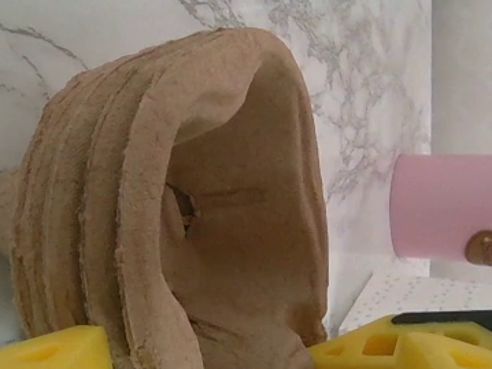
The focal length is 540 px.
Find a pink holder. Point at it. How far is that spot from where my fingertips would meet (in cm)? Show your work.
Where the fingertips would meet: pixel (255, 357), depth ≈ 9.5 cm
Pink holder: pixel (469, 209), depth ≈ 47.3 cm
Forward = object depth - fingertip depth = 47.3 - 9.5 = 37.8 cm
Right of the fingertips ≈ 19.3 cm
Down from the fingertips ≈ -1.2 cm
Distance = √(forward² + right² + down²) = √(37.8² + 19.3² + (-1.2)²) = 42.5 cm
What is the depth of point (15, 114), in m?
0.146
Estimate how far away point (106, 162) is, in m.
0.090
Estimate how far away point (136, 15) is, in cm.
18.8
